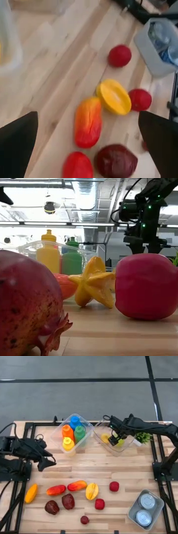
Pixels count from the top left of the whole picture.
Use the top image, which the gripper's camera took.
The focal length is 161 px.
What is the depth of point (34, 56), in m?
0.391
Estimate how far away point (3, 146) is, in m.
0.064
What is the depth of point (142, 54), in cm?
57.8
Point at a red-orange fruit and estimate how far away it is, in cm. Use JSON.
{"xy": [87, 121], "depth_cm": 33.7}
